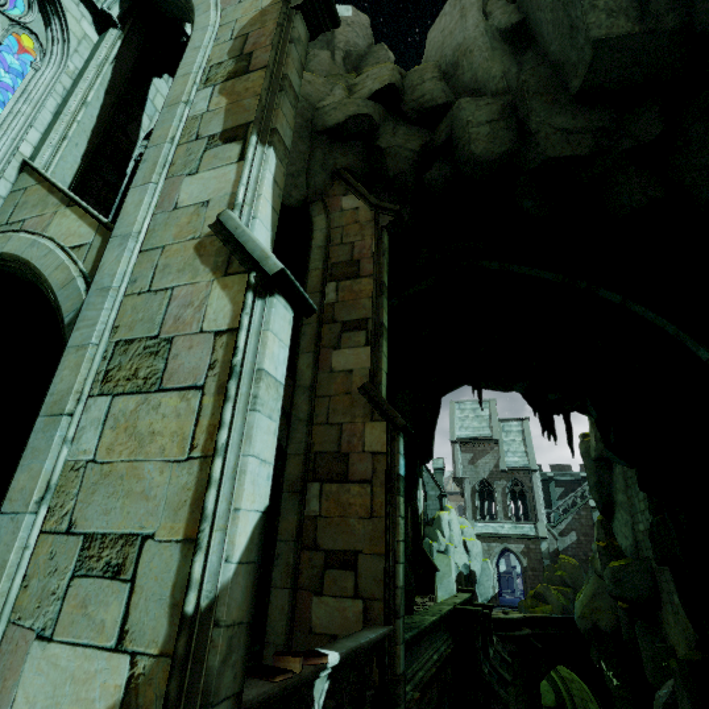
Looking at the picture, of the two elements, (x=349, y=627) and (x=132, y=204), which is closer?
(x=132, y=204)

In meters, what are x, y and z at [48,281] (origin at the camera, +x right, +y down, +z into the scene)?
(-4.32, -1.04, 5.82)

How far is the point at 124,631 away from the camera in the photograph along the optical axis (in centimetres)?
336

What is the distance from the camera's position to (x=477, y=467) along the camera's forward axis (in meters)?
47.9

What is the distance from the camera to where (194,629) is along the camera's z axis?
10.5 feet

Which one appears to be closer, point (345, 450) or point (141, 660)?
point (141, 660)

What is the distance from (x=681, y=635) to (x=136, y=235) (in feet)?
84.3

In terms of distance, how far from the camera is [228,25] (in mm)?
7495

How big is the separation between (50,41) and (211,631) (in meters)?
12.0

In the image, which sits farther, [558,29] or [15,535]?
[558,29]

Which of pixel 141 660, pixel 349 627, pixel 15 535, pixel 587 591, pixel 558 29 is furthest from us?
pixel 587 591

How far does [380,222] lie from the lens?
12.1 metres

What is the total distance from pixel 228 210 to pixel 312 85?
1223 centimetres

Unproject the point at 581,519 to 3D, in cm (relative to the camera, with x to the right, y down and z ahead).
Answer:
(2267, 1642, 4350)

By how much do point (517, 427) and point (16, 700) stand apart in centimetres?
5167

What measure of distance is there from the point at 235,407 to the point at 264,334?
2.70ft

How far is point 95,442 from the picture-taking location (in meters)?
4.27

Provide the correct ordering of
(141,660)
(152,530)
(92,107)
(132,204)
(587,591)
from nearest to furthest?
1. (141,660)
2. (152,530)
3. (132,204)
4. (92,107)
5. (587,591)

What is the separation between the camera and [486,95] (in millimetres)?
12442

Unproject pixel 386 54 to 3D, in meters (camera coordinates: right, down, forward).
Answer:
(1.36, -12.83, 17.40)

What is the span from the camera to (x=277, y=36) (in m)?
6.57

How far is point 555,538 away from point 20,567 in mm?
48052

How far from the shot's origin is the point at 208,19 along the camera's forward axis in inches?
304
